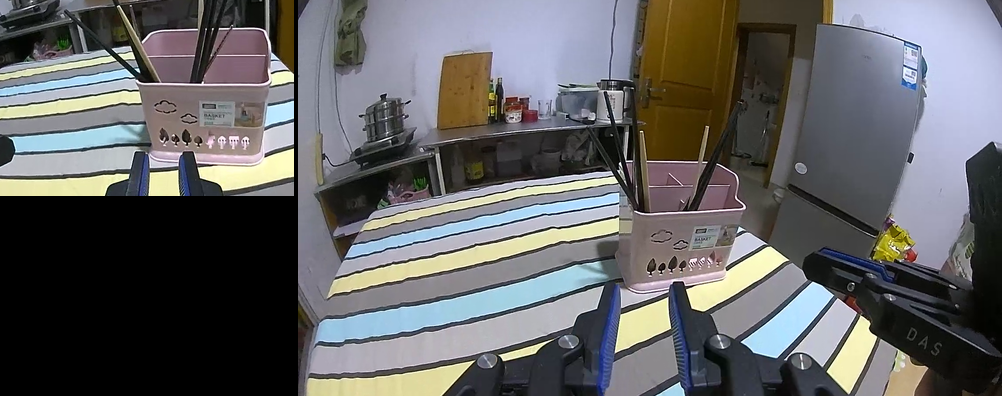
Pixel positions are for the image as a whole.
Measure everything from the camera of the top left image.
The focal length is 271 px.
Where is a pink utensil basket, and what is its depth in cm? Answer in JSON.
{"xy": [207, 114], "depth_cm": 28.7}
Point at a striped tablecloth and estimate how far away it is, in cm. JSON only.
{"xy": [58, 105], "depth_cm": 48.7}
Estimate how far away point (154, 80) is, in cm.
30.7
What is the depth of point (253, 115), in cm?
27.4
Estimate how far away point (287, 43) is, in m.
1.51
